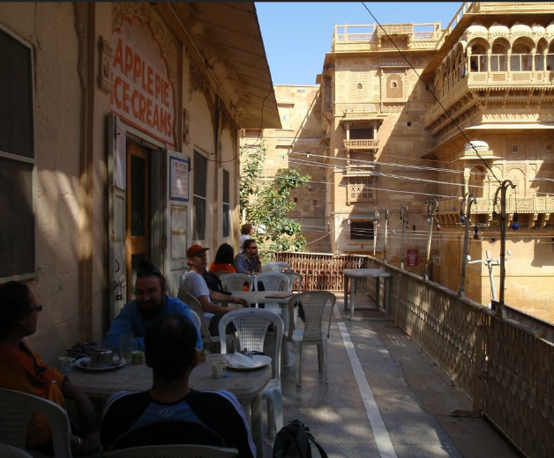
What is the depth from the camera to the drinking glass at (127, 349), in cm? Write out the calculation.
Edges: (127, 333), (126, 361)
True size parallel to the image plane ≈ 18.0 cm
Size in pixels = √((127 − 126)² + (361 − 333)²) = 28 px
Focal length ≈ 530 px
Distance from the camera = focal length × true size ÷ size in pixels = 530 × 18.0 ÷ 28 = 340.7 cm
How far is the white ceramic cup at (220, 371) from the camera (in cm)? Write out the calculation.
Edges: (219, 361), (219, 378)
True size parallel to the image plane ≈ 9.4 cm
Size in pixels = 378 − 361 = 17 px
Distance from the camera = focal length × true size ÷ size in pixels = 530 × 9.4 ÷ 17 = 293.1 cm
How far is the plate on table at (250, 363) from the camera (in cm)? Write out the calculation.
Edges: (224, 360), (269, 364)
True size parallel to the image plane ≈ 27.2 cm
Size in pixels = √((269 − 224)² + (364 − 360)²) = 45 px
Distance from the camera = focal length × true size ÷ size in pixels = 530 × 27.2 ÷ 45 = 320.4 cm
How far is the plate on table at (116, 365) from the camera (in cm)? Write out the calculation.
Edges: (74, 365), (125, 364)
True size parallel to the image plane ≈ 30.7 cm
Size in pixels = √((125 − 74)² + (365 − 364)²) = 51 px
Distance from the camera = focal length × true size ÷ size in pixels = 530 × 30.7 ÷ 51 = 319.0 cm
